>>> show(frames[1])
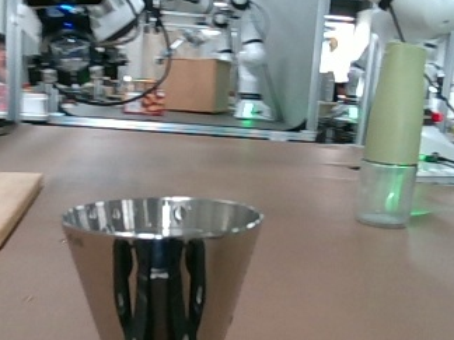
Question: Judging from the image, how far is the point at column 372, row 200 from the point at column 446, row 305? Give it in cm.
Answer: approx. 28.3 centimeters

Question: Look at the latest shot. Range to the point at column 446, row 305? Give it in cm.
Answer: approx. 44.4 centimeters

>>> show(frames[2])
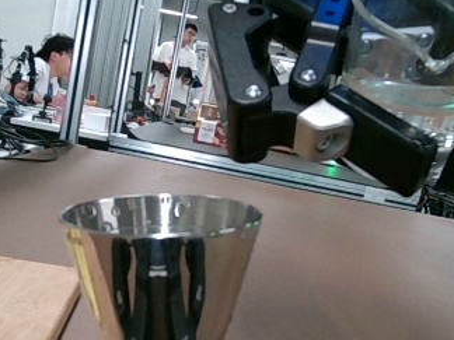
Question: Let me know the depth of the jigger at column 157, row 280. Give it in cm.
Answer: approx. 10.3 centimeters

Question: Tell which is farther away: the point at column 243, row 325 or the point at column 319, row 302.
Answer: the point at column 319, row 302

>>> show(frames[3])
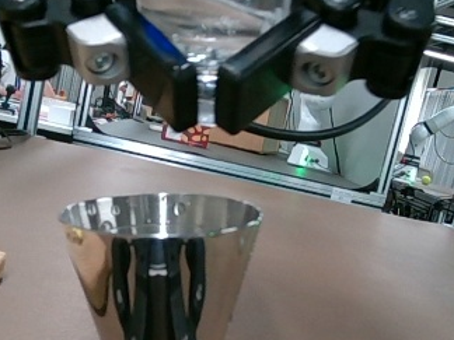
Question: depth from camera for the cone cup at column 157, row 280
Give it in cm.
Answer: approx. 10.2 centimeters

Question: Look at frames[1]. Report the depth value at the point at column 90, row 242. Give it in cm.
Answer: approx. 10.5 centimeters

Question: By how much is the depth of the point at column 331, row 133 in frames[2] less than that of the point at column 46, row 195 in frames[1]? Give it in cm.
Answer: 54.2 centimeters

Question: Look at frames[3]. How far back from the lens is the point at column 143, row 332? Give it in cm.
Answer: approx. 10.6 centimeters

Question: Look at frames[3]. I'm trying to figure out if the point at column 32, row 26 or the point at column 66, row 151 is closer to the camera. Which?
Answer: the point at column 32, row 26

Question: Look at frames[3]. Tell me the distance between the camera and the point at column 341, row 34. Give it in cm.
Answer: approx. 18.3 centimeters

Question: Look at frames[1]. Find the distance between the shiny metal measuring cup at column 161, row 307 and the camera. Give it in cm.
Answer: approx. 10.5 centimeters

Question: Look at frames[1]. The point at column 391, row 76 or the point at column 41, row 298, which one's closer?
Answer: the point at column 41, row 298

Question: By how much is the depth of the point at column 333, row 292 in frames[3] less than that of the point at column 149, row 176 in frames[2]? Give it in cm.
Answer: 59.8 centimeters

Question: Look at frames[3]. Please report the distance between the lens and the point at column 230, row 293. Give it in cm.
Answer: approx. 11.3 centimeters

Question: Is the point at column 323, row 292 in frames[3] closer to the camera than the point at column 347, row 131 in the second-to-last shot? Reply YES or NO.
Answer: NO

